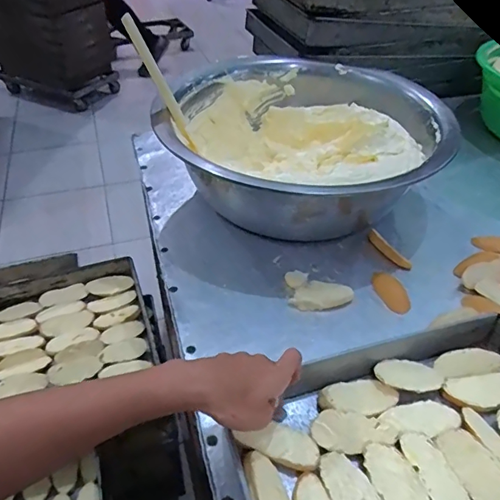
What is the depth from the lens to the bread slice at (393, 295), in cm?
63.4
